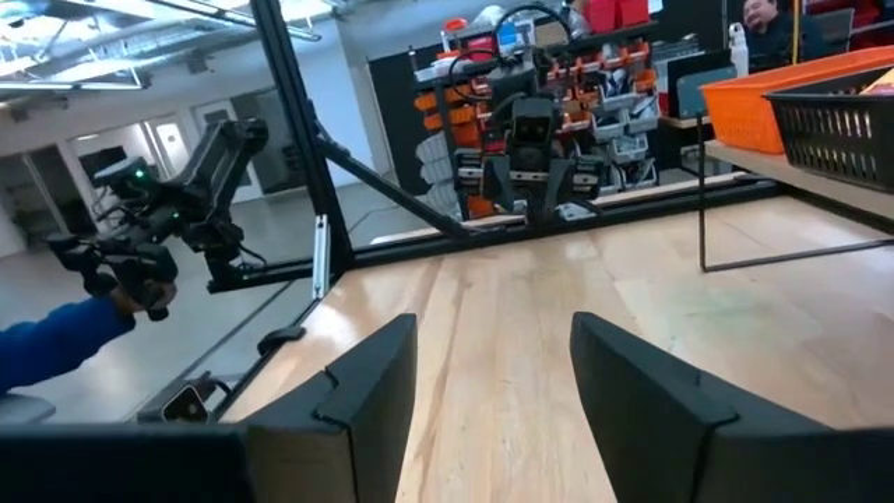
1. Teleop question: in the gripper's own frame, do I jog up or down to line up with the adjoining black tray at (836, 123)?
up
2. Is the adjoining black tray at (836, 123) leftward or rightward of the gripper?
right
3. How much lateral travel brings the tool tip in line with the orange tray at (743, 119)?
23.8 cm to the right
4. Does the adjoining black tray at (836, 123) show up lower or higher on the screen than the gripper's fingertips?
higher
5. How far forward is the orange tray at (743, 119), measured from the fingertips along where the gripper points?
30.0 cm
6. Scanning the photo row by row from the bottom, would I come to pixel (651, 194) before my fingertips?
no
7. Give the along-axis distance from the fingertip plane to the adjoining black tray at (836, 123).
16.8 cm
